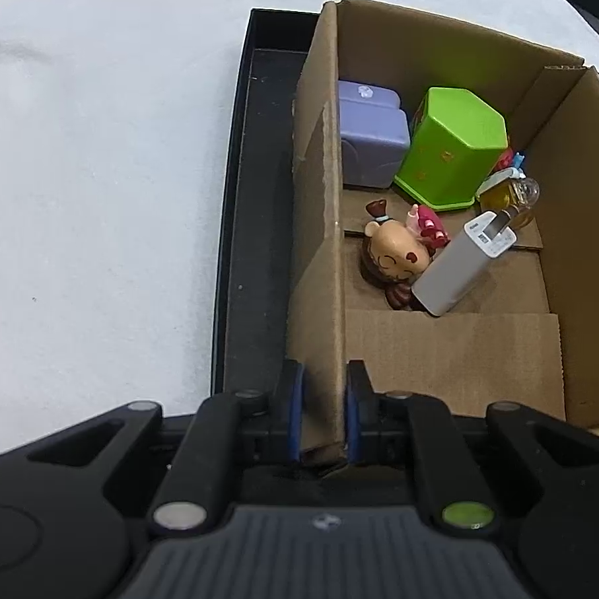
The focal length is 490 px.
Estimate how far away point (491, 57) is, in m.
0.24
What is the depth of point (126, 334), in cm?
22.1
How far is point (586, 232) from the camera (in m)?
0.24
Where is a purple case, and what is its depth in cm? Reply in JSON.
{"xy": [370, 132], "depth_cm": 23.5}
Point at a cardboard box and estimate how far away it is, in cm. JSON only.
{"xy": [320, 185], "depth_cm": 17.1}
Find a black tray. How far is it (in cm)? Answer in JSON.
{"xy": [238, 224], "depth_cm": 25.8}
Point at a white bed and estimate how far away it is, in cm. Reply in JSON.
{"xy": [33, 145], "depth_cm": 26.0}
